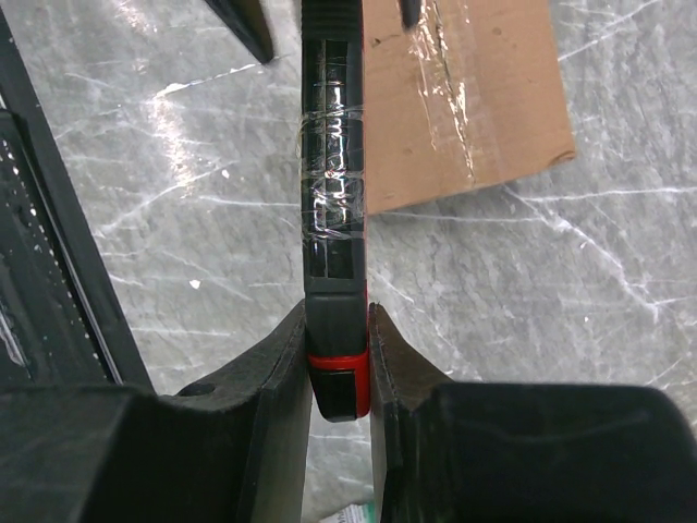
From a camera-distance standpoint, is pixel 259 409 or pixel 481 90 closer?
pixel 259 409

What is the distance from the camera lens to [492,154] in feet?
1.01

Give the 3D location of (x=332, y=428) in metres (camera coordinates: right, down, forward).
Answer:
(-0.024, 0.171, 0.431)

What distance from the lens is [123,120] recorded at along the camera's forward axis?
1.253 feet

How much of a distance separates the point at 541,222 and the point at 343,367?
1.205ft

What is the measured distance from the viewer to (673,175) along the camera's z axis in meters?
0.43

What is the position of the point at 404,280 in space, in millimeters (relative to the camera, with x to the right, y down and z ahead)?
(47, 21, 420)

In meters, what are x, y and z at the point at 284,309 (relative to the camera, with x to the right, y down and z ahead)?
(-0.070, 0.049, 0.413)

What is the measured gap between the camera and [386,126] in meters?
0.30

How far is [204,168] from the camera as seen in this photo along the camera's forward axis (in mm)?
392

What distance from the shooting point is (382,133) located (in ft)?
0.99

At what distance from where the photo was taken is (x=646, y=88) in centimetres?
42.0

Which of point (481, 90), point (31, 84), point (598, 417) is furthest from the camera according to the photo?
point (31, 84)

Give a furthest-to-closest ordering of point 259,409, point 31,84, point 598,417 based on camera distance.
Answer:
point 31,84 → point 259,409 → point 598,417

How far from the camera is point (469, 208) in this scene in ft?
1.37

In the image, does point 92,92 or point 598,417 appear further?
point 92,92

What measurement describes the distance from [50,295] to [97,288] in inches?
1.62

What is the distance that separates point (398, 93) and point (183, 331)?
0.949 ft

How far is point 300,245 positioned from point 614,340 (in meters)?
0.34

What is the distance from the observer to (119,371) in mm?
406

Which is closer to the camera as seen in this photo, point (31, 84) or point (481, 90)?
point (481, 90)

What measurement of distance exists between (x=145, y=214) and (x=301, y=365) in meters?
0.34

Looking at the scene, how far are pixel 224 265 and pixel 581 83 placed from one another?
1.267ft
